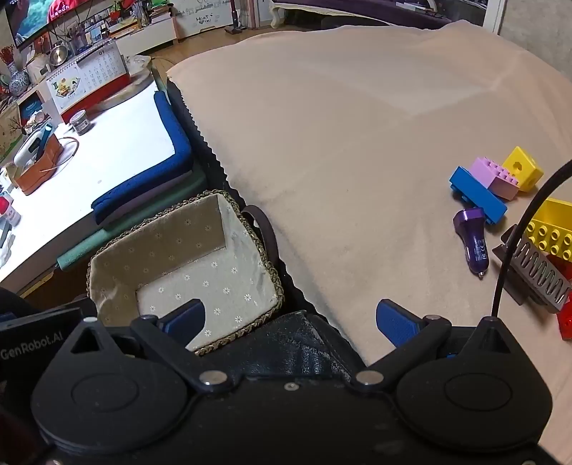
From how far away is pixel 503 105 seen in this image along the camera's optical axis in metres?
0.319

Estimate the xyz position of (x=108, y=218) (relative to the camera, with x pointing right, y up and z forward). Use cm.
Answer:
(-33.2, 3.2, 39.3)

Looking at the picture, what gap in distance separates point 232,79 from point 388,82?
272mm

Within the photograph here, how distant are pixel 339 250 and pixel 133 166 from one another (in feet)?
1.344

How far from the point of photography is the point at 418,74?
38.6cm

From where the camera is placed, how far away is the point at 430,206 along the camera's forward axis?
227mm

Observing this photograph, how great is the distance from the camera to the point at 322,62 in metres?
0.431

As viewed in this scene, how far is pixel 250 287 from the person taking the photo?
34.7cm

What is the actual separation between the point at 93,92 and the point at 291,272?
0.767 metres

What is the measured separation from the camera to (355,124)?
0.977 feet

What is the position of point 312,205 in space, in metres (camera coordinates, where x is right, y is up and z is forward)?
(0.018, 0.030, 0.254)

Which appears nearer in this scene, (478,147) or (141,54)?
(478,147)

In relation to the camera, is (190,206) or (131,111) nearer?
(190,206)

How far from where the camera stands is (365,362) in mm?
195

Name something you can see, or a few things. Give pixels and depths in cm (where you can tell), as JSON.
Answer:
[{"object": "beige cloth", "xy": [356, 142], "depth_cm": 28.0}, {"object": "yellow cube", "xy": [524, 168]}, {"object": "yellow studded brick", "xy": [552, 230]}, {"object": "pink brick", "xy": [494, 177], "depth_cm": 18.3}, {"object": "purple car charger", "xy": [472, 237], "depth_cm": 18.9}, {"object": "black cable", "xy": [508, 254]}]

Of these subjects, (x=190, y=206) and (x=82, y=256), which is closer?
(x=190, y=206)

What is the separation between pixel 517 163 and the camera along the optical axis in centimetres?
20.2

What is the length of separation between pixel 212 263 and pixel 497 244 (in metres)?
0.355
